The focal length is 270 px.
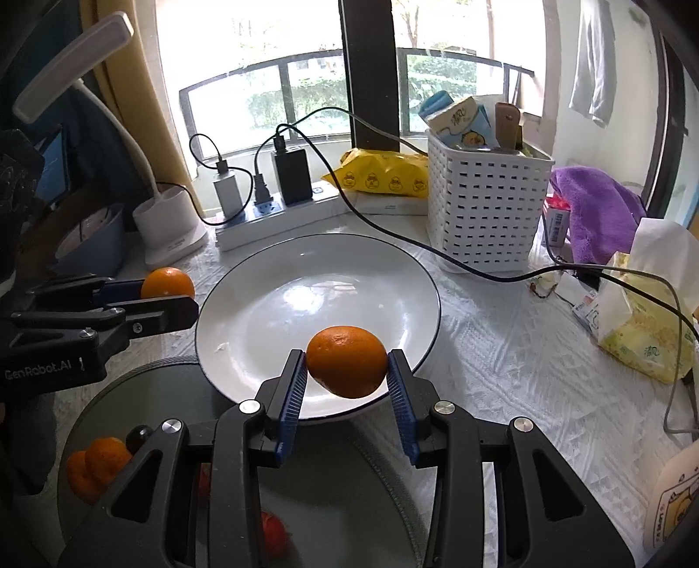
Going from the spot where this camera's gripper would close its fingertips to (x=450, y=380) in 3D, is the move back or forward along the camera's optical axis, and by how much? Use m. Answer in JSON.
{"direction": "forward", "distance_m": 0.030}

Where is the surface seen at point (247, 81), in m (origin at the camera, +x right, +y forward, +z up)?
(-0.631, 1.278, 1.312)

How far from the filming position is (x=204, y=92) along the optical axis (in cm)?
126.9

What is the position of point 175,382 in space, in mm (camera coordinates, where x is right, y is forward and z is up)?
(-136, 173, -77)

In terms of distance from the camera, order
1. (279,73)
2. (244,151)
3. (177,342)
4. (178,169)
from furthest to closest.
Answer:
(244,151), (279,73), (178,169), (177,342)

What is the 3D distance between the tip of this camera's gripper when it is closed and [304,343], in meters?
0.067

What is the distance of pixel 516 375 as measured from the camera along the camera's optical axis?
0.152m

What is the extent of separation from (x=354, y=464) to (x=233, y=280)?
0.172 meters

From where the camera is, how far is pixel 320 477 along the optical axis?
122mm

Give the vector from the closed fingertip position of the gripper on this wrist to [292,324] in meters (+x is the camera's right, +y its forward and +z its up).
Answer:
(-0.042, 0.074, 0.007)

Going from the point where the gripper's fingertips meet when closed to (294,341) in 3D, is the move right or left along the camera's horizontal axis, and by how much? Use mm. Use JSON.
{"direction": "left", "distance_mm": 38}

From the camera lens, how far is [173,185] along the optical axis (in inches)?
12.62

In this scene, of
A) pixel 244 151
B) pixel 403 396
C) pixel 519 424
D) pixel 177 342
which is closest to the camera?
pixel 519 424

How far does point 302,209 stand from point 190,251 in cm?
16.1

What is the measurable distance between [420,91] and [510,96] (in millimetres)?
723

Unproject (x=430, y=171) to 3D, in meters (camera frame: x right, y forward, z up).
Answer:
(0.083, 0.240, 0.112)

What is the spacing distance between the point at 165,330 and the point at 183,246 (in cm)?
24.2

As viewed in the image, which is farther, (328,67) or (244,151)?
(244,151)

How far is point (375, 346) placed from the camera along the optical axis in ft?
0.367

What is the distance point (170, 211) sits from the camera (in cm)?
30.4

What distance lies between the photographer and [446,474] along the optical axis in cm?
5.1

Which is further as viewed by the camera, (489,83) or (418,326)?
(489,83)

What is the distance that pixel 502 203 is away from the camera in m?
0.181

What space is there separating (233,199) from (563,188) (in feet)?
1.290

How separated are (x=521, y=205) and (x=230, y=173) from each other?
311mm

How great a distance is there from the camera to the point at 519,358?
0.160 metres

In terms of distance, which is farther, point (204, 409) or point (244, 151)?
point (244, 151)
